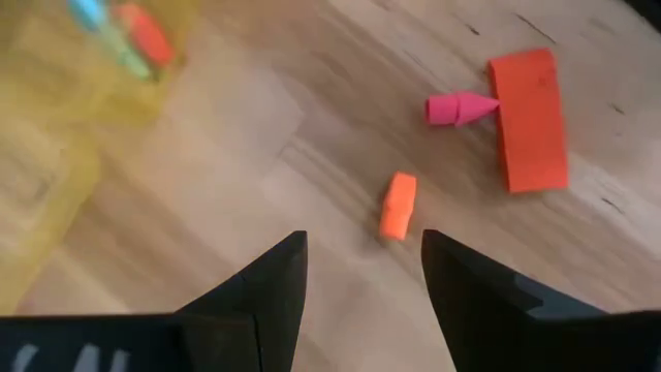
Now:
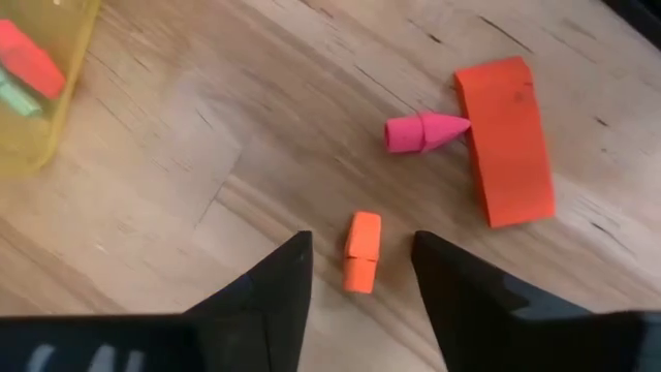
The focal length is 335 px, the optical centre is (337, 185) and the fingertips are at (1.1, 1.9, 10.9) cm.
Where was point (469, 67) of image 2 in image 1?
[501, 56]
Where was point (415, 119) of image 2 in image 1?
[452, 97]
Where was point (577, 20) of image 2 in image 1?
[602, 19]
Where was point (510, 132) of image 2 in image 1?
[533, 112]
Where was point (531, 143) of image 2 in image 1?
[550, 122]
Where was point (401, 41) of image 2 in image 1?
[445, 32]
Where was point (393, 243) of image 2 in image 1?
[424, 201]
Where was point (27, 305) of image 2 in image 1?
[129, 234]
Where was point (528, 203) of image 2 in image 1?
[544, 174]
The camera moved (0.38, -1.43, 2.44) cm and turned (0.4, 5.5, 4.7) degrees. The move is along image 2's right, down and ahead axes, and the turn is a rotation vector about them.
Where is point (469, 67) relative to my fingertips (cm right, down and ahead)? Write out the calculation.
Same point in image 1: (501, 56)
Lens distortion: small, but the point shifts too little to triangulate reliably
Depth ≈ 10.6 cm
Right of the camera = (x − centre x) × depth ÷ focal length = (469 − 337) × 10.6 ÷ 335 = 4.2 cm
Down from the camera = (y − centre y) × depth ÷ focal length = (67 − 185) × 10.6 ÷ 335 = -3.7 cm
From the fingertips = (right, down, depth) − fingertips = (4.2, -3.7, 10.6) − (1.1, 1.9, 10.9) = (3.1, -5.6, -0.3) cm
If I closed now, would that point be between the fingertips? no
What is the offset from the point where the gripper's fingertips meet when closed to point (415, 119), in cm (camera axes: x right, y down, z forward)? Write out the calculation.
Same point in image 1: (452, 97)
Lens distortion: small
Without the rotation = (452, 97) rotated by (-0.4, -5.5, -4.7) degrees = (410, 94)
Parallax in y = 94 − 119 = -25 px
Pixels from centre = 94 − 185 = -91 px
Depth = (focal length × move down − pixels from centre × move ahead) ÷ parallax = (335 × (-1.43) − (-91) × 2.44) ÷ (-25) = (-479.05 − (-222.04)) ÷ (-25) = -257.01 ÷ (-25) = 10.3 cm
Right of the camera = (x − centre x) × depth ÷ focal length = (415 − 337) × 10.3 ÷ 335 = 2.4 cm
Down from the camera = (y − centre y) × depth ÷ focal length = (119 − 185) × 10.3 ÷ 335 = -2.0 cm
From the fingertips = (right, down, depth) − fingertips = (2.4, -2.0, 10.3) − (1.1, 1.9, 10.9) = (1.3, -3.9, -0.6) cm
If I closed now, would that point be between the fingertips? no
